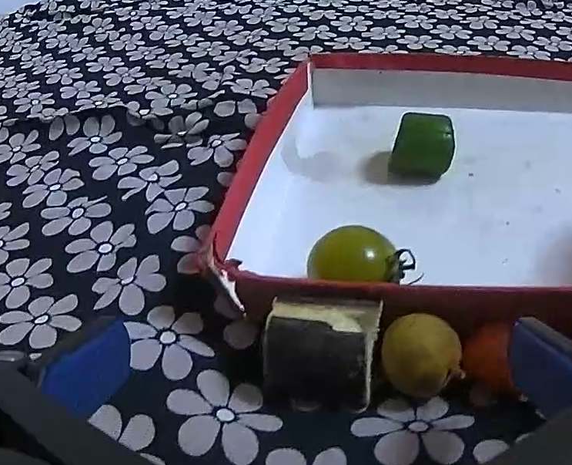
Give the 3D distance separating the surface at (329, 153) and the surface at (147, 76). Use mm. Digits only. 205
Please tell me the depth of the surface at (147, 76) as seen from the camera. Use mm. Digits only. 443
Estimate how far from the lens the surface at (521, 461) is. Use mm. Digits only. 65
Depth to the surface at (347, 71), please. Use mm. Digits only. 336
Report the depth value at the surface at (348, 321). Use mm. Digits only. 178
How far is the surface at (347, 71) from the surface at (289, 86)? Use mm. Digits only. 47
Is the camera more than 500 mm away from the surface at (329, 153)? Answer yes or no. No
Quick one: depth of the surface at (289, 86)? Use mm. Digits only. 310
